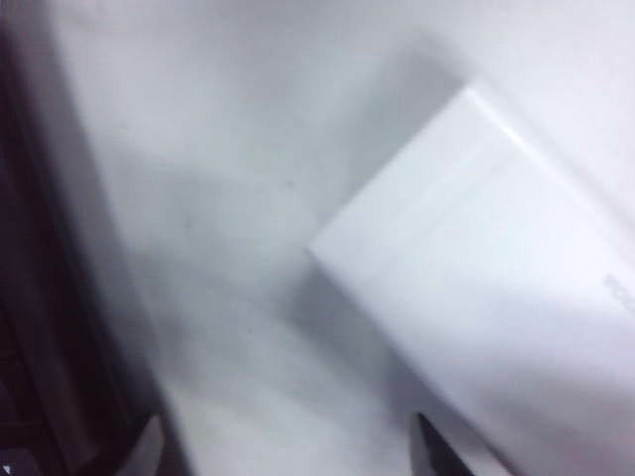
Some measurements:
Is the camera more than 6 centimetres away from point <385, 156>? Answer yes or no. Yes
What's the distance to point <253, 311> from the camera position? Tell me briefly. I'd say 12.5 centimetres.
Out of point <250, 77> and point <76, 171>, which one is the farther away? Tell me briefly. Point <76, 171> is deeper.
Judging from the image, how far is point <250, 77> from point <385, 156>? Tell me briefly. It comes to 3.9 centimetres.
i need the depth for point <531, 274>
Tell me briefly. Point <531, 274> sits about 10.1 centimetres away.
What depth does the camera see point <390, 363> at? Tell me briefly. Roughly 11.6 centimetres.
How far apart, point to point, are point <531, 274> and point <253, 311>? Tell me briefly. Around 7.1 centimetres.
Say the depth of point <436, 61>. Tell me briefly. Its depth is about 9.8 centimetres.
